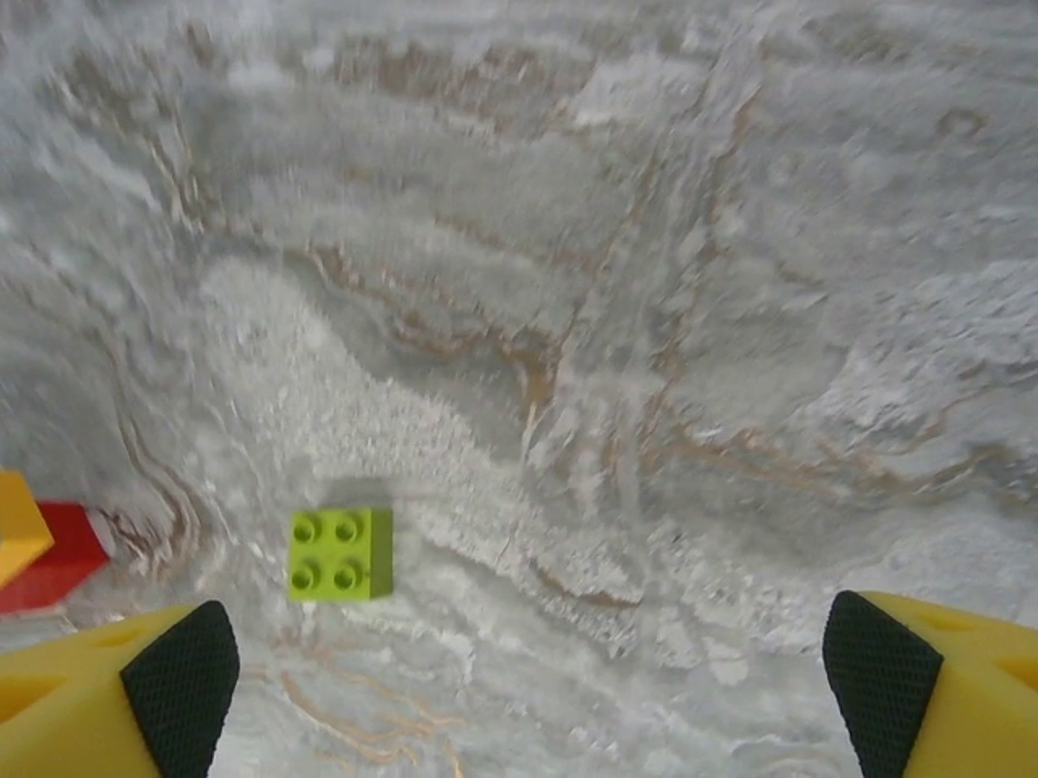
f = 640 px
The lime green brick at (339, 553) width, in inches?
1.4 in
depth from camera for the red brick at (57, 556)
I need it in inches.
9.5 in
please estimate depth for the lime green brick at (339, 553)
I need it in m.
0.221 m
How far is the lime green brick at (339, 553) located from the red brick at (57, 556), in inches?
4.6 in
